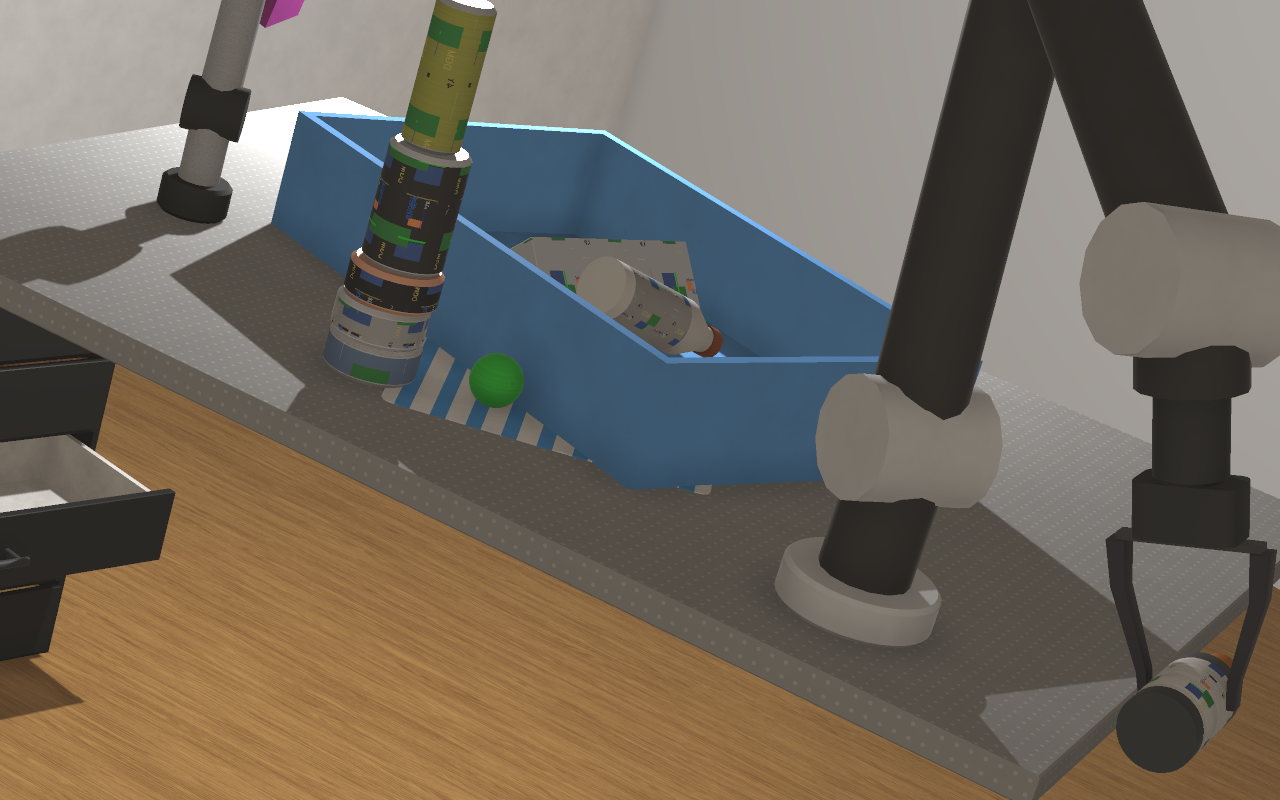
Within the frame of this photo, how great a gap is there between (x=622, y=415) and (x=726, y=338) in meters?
0.473

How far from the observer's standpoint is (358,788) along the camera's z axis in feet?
12.464

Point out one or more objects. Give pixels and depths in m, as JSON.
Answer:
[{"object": "bottle", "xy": [1176, 712], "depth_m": 1.913}]

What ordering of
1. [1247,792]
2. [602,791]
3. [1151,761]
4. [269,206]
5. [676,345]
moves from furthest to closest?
[1247,792], [602,791], [269,206], [676,345], [1151,761]

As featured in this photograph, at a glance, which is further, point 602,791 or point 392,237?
point 602,791

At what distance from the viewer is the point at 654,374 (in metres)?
2.429

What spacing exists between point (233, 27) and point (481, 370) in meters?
0.487

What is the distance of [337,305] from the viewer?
8.229ft

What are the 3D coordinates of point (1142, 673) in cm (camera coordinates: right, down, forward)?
(35.1, 19.1, 198.7)

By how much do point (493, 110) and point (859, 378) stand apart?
3.985m

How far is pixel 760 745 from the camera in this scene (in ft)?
13.986

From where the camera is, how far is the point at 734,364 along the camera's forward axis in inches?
97.24

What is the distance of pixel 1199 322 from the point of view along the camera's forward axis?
186.7 cm

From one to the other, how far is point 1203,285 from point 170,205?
125.3 cm

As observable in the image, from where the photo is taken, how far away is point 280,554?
4417 mm

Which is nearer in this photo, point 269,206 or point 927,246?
point 927,246

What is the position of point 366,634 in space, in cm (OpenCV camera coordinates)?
(-40.7, 34.9, 423.9)

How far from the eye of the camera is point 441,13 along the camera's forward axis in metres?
2.416
